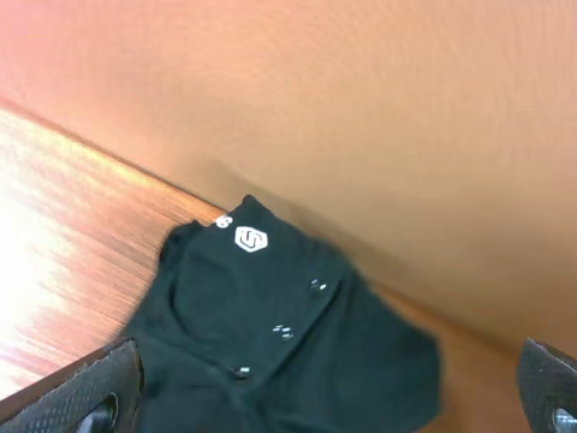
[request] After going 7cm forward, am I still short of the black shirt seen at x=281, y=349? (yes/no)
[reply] yes
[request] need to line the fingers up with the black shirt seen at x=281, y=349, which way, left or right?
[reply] Left, that's it.
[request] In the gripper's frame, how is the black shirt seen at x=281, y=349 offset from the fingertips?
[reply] Move 4.0cm left, 13.1cm down and 14.1cm forward.
